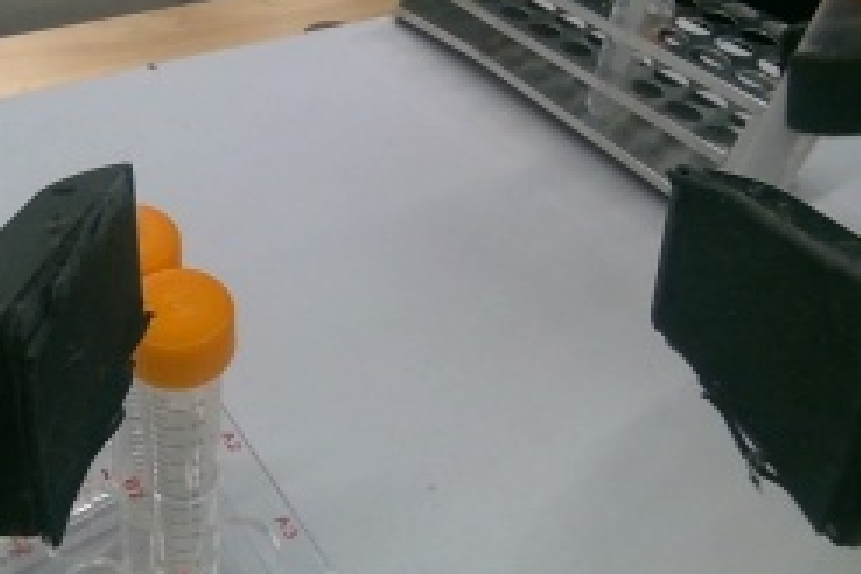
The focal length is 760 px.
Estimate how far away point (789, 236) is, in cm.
7.9
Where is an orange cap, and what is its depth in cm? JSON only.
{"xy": [183, 351], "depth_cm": 13.2}
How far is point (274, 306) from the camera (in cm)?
30.5
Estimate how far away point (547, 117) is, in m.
0.443
